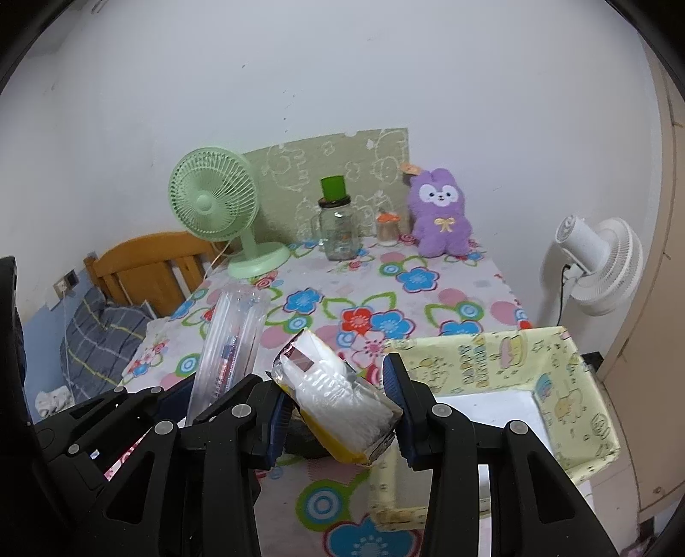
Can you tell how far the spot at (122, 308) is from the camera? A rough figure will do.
Approximately 85 centimeters.

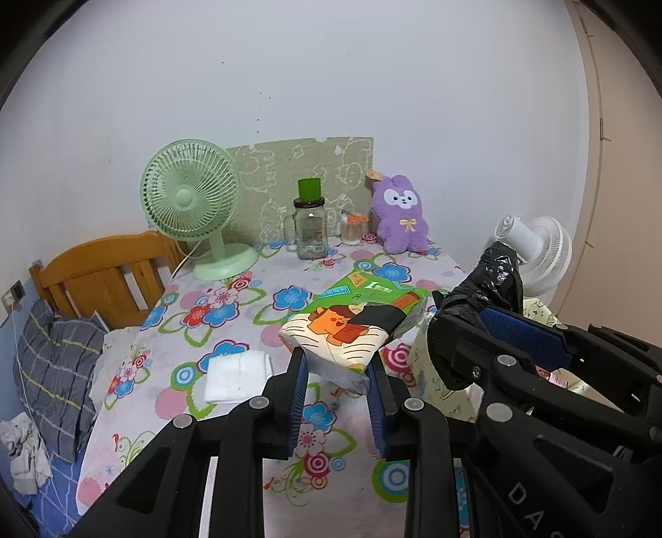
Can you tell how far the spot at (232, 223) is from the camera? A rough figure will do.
Approximately 67 centimeters.

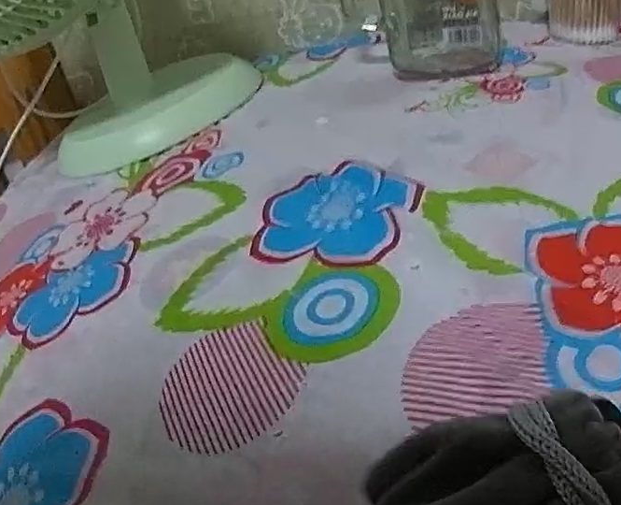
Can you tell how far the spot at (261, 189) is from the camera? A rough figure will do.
Approximately 29 centimeters.

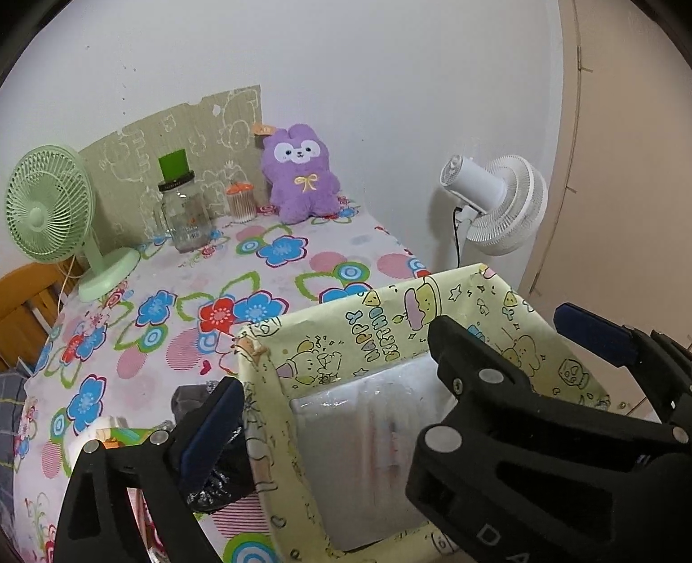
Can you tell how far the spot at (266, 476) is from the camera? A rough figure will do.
Approximately 9 centimeters.

